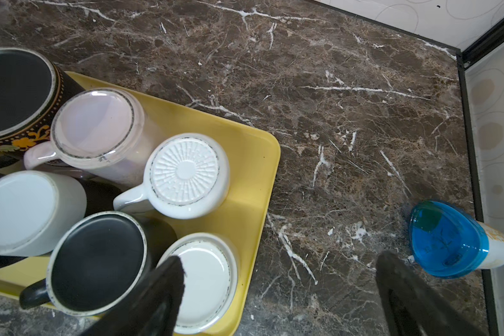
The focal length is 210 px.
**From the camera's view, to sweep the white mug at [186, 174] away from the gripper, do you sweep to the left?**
Yes.

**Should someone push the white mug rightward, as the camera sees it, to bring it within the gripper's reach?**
Yes.

